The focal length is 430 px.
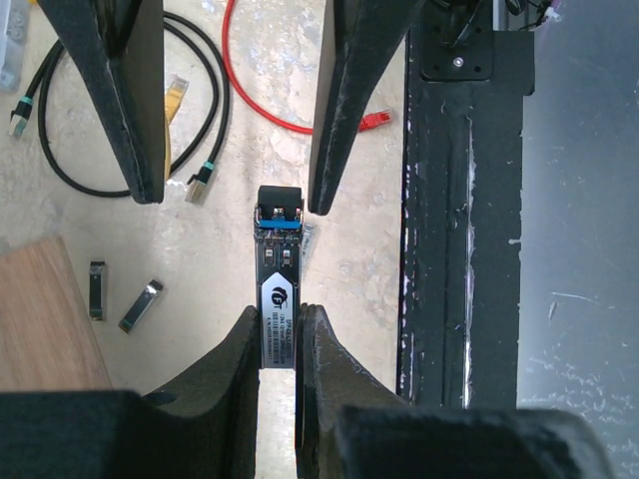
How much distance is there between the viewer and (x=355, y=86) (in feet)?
0.31

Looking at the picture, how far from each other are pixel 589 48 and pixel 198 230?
0.43 meters

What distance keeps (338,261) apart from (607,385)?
279 millimetres

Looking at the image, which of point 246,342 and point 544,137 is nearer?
point 246,342

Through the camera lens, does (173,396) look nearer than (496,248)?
Yes

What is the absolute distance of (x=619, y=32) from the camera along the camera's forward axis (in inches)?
16.89

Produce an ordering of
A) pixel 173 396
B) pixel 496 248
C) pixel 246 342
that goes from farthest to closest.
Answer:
pixel 496 248 → pixel 246 342 → pixel 173 396

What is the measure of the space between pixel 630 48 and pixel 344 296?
0.37 metres

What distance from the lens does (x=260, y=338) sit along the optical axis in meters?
0.13

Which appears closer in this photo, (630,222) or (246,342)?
(246,342)

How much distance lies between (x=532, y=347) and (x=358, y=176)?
234 mm

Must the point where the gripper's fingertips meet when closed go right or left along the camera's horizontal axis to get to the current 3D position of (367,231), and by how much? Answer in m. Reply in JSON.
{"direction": "right", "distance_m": 0.058}

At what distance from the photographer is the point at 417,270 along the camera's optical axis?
1.375 ft

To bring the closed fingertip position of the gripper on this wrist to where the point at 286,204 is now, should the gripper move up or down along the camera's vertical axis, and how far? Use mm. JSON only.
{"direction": "up", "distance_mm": 36}

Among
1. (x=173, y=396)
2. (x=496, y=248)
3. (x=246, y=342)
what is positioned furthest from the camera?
(x=496, y=248)

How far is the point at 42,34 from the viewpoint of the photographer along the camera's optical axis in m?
0.45

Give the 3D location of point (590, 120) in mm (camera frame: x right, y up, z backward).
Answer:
(266, 117, -423)

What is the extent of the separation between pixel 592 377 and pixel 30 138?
1.998 feet

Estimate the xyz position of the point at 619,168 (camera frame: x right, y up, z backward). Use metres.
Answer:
(0.292, 0.069, -0.419)

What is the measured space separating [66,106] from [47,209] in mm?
109

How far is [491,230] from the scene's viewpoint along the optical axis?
41.6 cm

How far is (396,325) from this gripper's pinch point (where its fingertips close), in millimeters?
290

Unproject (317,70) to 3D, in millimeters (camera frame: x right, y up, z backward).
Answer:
(-3, 172, -437)

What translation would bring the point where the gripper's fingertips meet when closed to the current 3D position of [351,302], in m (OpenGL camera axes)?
(0.042, -0.037, -0.273)

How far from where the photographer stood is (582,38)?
42.9 cm

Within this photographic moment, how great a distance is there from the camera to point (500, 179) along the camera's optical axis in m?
0.42

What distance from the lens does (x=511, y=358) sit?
1.337 feet
